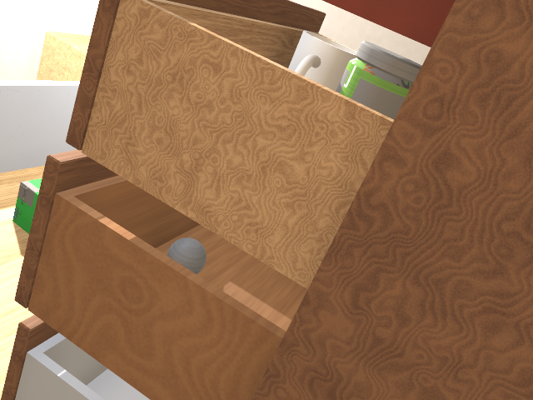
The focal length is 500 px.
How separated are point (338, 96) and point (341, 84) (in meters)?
0.206

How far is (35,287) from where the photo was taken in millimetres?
365

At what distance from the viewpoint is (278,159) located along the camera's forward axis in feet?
0.873

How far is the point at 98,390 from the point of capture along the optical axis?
1.640 feet

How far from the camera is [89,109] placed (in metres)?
0.306

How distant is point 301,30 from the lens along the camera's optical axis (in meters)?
0.532

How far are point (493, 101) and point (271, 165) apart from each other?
11.3cm

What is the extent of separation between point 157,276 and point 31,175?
0.614m

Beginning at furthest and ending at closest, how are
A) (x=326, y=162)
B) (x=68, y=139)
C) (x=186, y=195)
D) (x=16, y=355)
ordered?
(x=16, y=355) → (x=68, y=139) → (x=186, y=195) → (x=326, y=162)

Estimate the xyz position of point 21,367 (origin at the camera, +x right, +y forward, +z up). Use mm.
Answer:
(-190, 390, -130)

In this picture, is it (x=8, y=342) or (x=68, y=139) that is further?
(x=8, y=342)

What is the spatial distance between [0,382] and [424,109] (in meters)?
0.472

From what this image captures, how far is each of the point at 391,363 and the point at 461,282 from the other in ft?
0.182

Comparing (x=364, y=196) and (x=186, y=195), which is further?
(x=186, y=195)

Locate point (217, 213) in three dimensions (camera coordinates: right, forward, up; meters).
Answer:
(-0.028, 0.289, -0.008)

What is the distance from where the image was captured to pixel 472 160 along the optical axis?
21.1cm

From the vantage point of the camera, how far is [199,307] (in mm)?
310

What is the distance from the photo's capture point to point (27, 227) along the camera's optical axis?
0.693 m

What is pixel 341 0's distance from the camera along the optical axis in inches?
9.25

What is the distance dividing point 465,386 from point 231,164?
160 millimetres

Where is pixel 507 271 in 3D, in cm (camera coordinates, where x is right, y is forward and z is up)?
(10.3, 21.6, -3.1)

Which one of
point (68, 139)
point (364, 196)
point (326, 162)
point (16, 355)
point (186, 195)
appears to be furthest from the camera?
point (16, 355)

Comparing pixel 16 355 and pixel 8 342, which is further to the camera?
pixel 8 342
